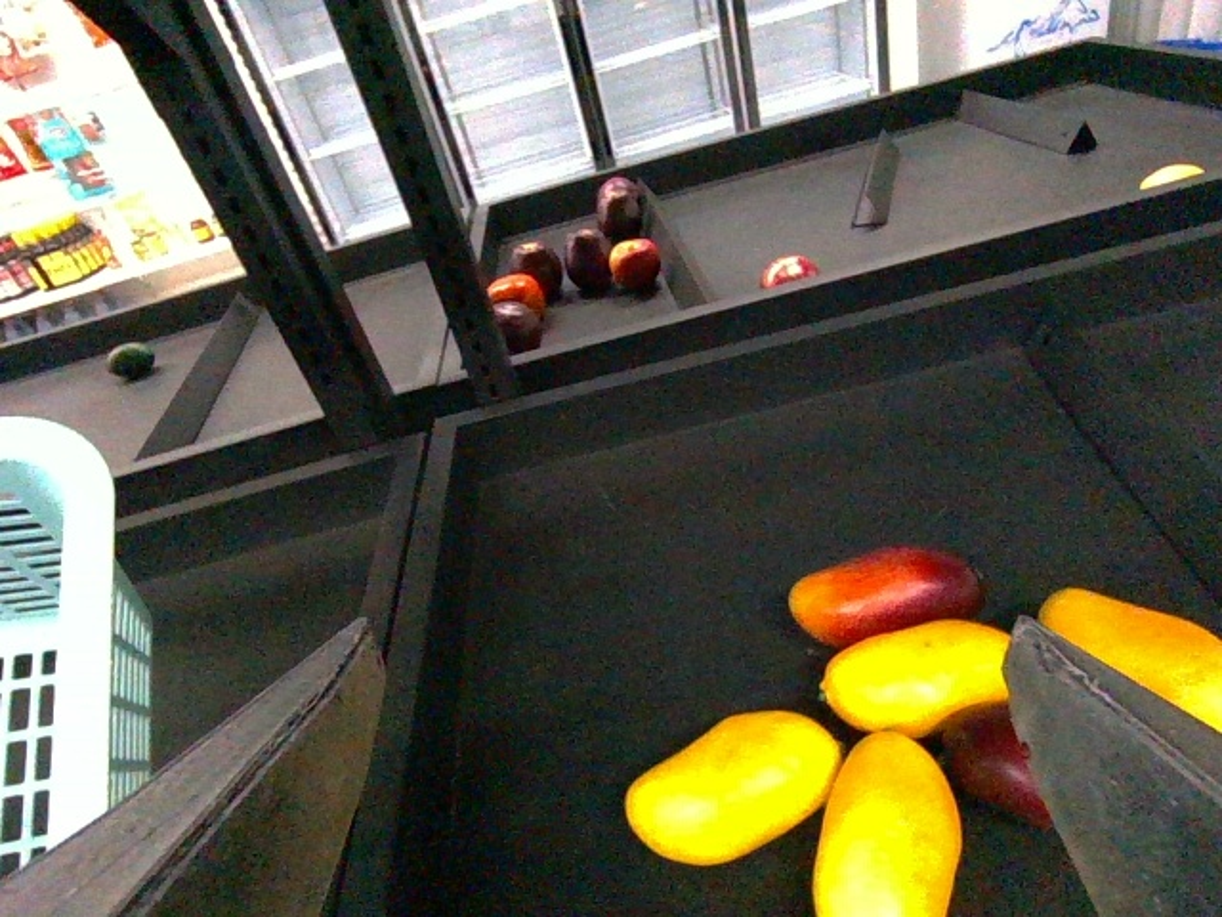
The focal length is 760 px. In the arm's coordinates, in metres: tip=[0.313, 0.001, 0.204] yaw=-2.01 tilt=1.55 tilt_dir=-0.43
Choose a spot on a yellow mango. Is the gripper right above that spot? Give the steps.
Yellow mango: at (736, 788)
Going straight down, the gripper lands: below the picture
Gap right in the picture ~ -0.025 m
Gap up in the picture ~ 0.189 m
Picture right, in the arm's axes = (cos(yaw), sin(yaw)) = (cos(-2.01), sin(-2.01)) = (-0.425, -0.905)
Picture up, in the arm's axes = (-sin(yaw), cos(yaw)) = (0.905, -0.425)
Move = gap right * picture right + gap up * picture up = -0.025 * (-0.425, -0.905) + 0.189 * (0.905, -0.425) = (0.182, -0.058) m
Goal = tip + move = (0.313, 0.001) + (0.182, -0.058) = (0.495, -0.057) m
Length of the move = sqrt(0.182**2 + (-0.058)**2) = 0.191 m
Lined up (within 0.02 m)? 0.191 >= 0.02, so no
